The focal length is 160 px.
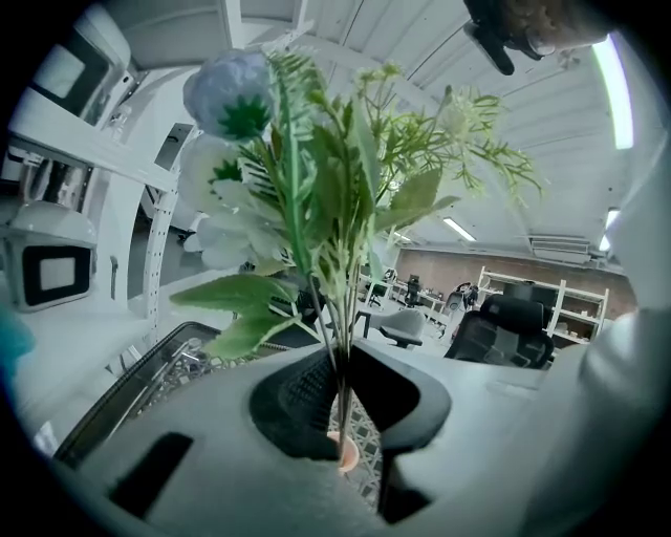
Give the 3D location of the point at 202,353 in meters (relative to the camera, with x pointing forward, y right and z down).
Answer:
(0.285, -0.332, 0.214)

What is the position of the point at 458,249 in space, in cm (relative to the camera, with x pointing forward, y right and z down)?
(438.1, 383.7, -55.2)

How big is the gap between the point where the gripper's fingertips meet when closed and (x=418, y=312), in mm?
1126

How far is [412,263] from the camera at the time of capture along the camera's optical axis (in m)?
5.309

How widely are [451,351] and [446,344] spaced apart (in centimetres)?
301.7

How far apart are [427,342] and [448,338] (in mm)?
626

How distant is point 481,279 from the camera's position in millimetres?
3302

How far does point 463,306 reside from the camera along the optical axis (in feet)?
10.882

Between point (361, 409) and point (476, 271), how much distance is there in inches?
208.56

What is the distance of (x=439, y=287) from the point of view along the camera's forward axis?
4.655m

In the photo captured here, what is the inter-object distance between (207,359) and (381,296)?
4.186 m

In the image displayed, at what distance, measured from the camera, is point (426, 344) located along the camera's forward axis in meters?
2.745

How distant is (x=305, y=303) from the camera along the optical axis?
1101mm

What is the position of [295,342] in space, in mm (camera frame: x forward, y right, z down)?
(831, -250, 433)

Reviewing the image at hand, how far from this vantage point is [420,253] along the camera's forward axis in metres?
5.364

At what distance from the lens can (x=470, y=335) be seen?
2.311 feet

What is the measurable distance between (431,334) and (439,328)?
2.106ft

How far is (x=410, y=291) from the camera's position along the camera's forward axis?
4.790 metres

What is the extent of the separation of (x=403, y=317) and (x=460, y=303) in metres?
3.607
